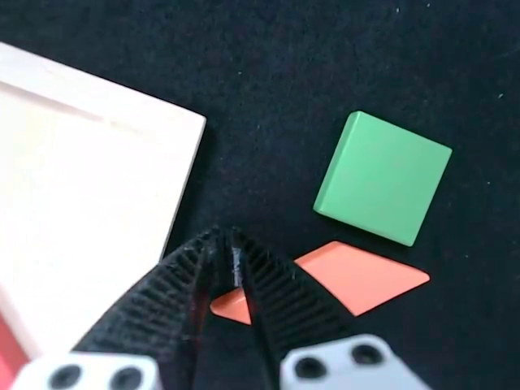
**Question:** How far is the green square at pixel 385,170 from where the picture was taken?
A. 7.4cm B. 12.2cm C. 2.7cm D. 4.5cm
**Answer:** B

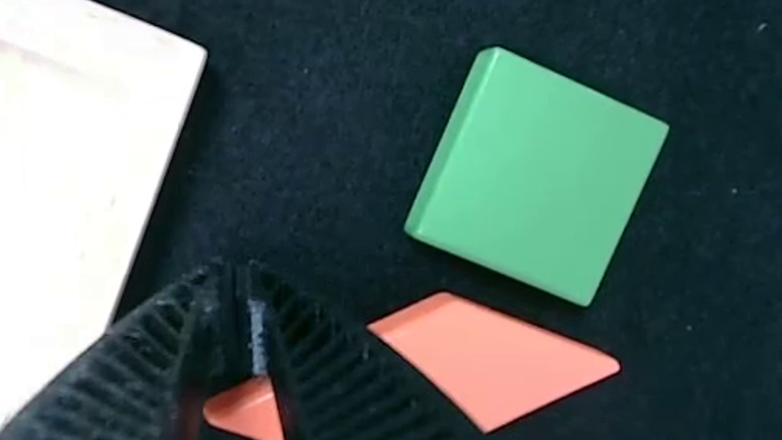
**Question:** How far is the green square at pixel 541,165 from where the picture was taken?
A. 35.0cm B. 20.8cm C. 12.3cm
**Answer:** C

